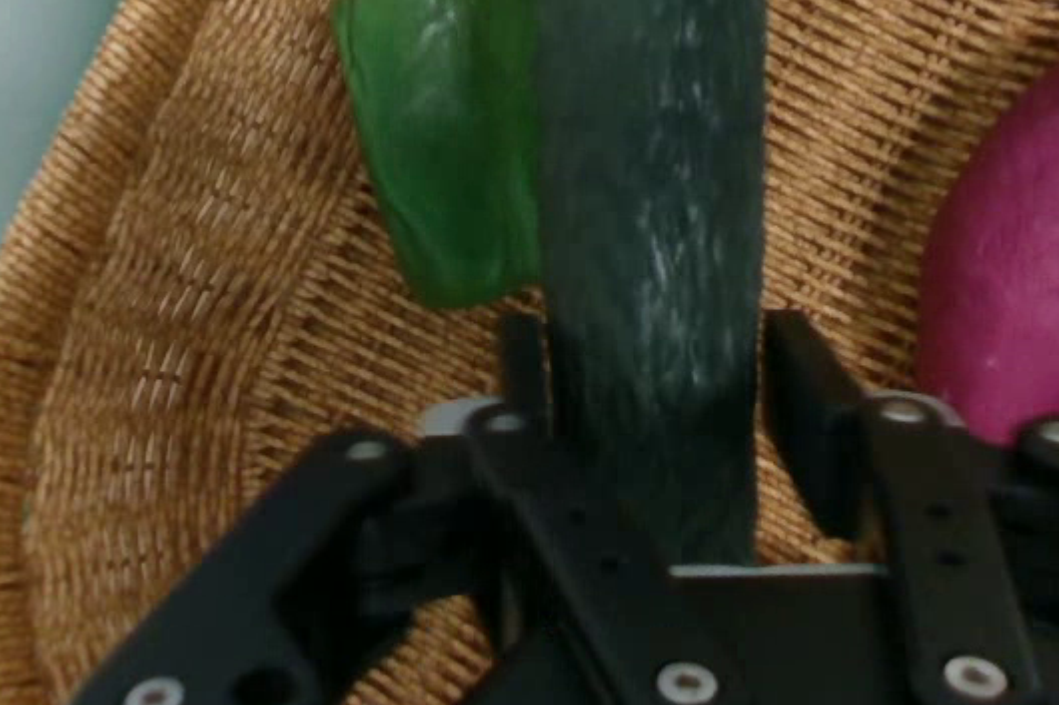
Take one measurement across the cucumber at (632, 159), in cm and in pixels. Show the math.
Physical size ≈ 3.1 cm
Opposite edges: (543, 157), (763, 163)
Size in the image = sqrt((763 - 543)^2 + (163 - 157)^2) = 220 px
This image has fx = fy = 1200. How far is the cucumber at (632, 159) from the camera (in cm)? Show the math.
Depth = focal length * physical size / size in the image = 1200 * 3.1 / 220 = 16.9 cm
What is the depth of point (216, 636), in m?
0.108
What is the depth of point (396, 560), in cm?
13.9
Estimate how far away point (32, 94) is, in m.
0.590
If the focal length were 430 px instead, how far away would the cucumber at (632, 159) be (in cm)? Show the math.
Depth = focal length * physical size / size in the image = 430 * 3.1 / 220 = 6.1 cm
